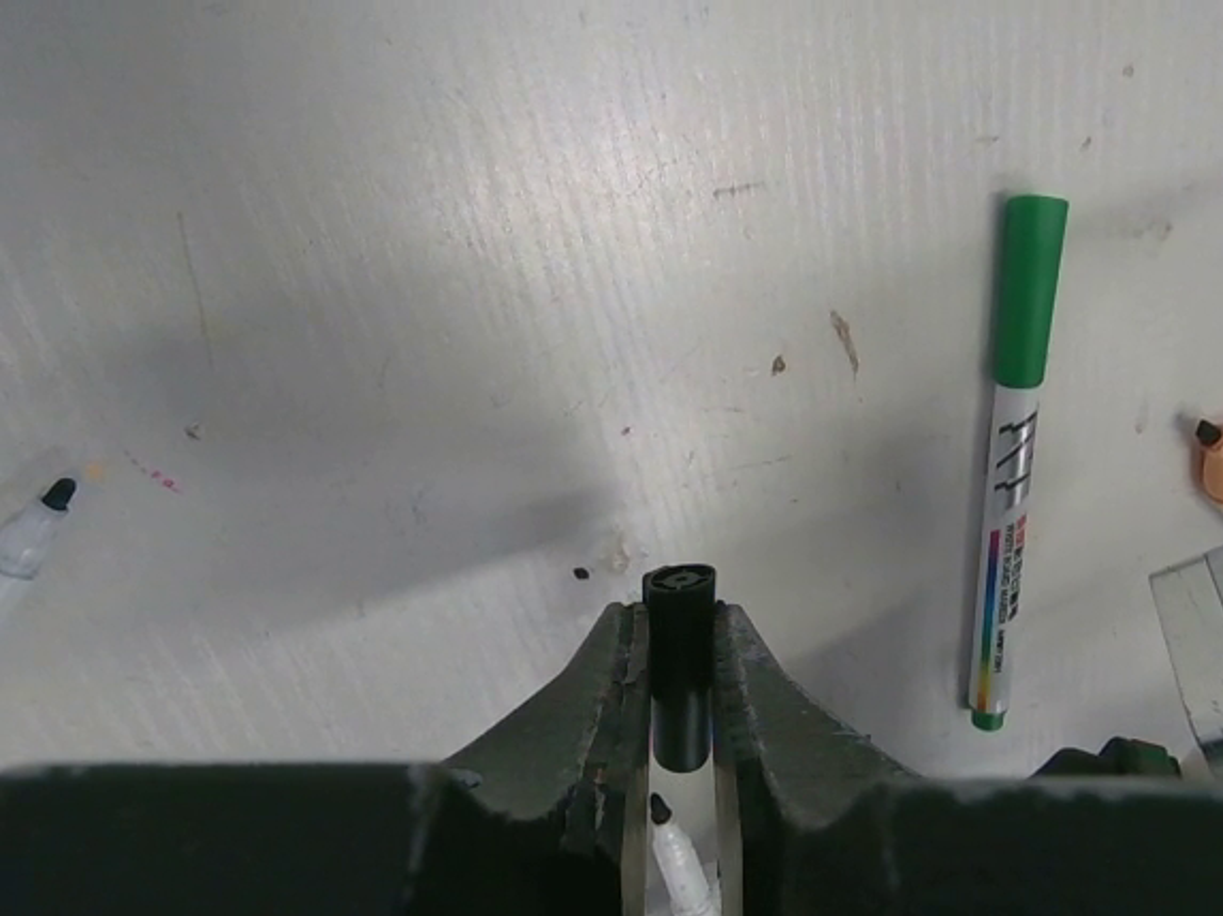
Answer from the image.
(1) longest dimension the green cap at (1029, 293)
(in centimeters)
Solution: Estimated 4.1 cm.
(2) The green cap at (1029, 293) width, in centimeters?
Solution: About 1.2 cm across.
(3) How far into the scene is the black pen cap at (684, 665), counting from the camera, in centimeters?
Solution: Roughly 13.8 cm.
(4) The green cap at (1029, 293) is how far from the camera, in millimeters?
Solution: Estimated at 182 mm.
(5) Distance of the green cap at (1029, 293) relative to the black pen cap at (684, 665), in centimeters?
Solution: Close to 11.4 cm.
